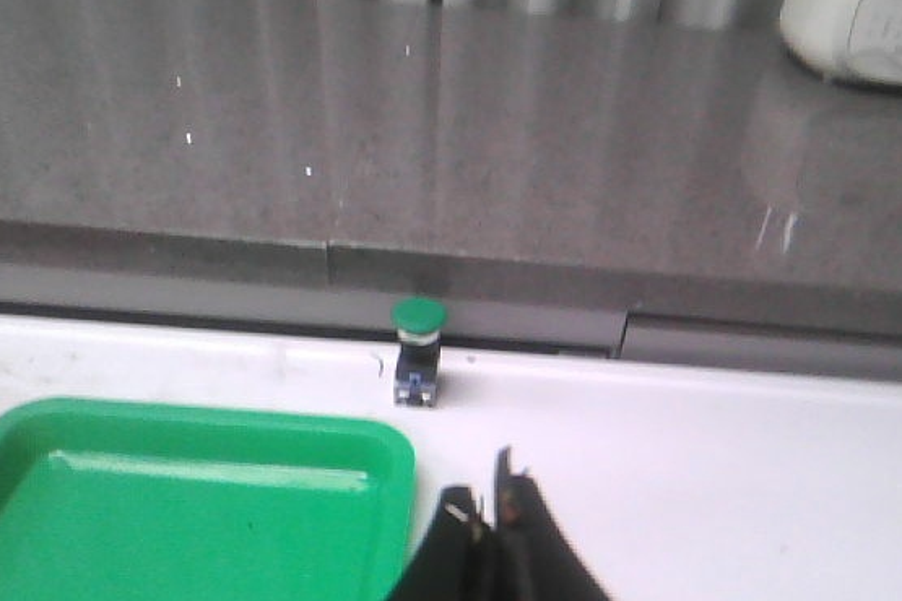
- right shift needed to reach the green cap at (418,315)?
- No
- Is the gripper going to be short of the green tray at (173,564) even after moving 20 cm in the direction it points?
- Yes
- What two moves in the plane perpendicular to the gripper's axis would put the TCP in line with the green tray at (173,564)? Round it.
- Go 18 cm to the left and 22 cm down.
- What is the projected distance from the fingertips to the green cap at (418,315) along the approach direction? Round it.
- Approximately 41 cm.
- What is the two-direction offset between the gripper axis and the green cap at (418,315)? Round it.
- To center the green cap at (418,315) on the tool axis, the gripper moves 5 cm to the left and 11 cm down.
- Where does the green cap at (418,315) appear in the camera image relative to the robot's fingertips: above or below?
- The green cap at (418,315) appears above the robot's fingertips in the camera image.
